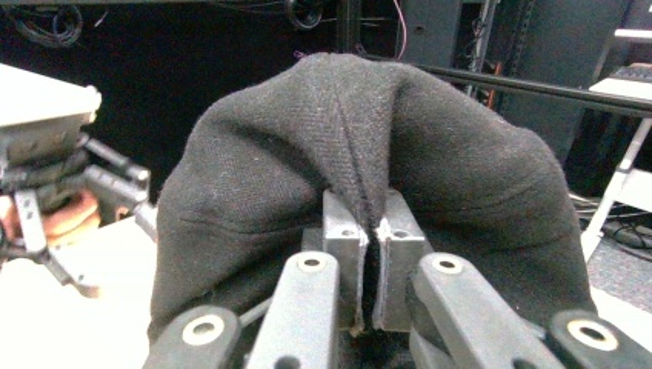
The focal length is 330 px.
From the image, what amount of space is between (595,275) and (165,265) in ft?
5.608

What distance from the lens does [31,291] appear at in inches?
17.92

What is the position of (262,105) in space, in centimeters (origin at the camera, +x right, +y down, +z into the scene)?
(-1.8, -2.3, 9.5)

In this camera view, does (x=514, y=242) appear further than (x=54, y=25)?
No

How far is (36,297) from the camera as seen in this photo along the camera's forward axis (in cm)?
44.4

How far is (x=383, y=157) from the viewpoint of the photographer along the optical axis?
8.6 cm

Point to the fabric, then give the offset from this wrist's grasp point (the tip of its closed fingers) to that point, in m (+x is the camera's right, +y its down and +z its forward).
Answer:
[362, 168], offset (0.000, -0.013, -0.027)

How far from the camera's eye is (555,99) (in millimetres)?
956

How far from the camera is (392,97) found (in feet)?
0.288

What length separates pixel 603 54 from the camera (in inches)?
44.00

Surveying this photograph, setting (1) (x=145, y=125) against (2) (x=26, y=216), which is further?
(1) (x=145, y=125)

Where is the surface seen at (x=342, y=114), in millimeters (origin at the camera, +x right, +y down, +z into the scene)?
(5, -18, 87)

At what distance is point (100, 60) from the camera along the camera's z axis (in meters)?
0.990

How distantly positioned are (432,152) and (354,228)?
34 mm

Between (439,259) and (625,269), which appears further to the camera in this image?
(625,269)

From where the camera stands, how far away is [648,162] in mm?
1313

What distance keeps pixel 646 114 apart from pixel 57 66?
5.142 feet

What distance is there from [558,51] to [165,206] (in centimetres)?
170.5
